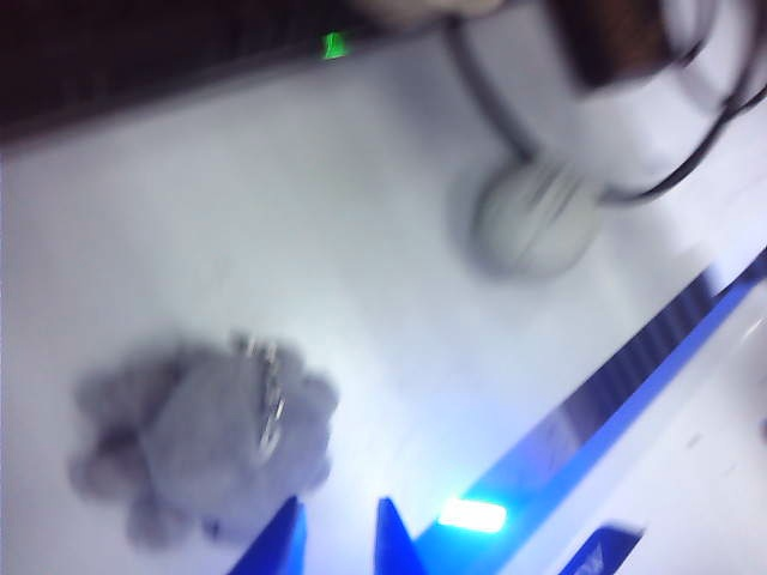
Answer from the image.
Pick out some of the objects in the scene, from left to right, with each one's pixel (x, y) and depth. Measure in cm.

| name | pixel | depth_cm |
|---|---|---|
| black electronic device | [60, 59] | 18.7 |
| gray plush toy | [217, 441] | 16.9 |

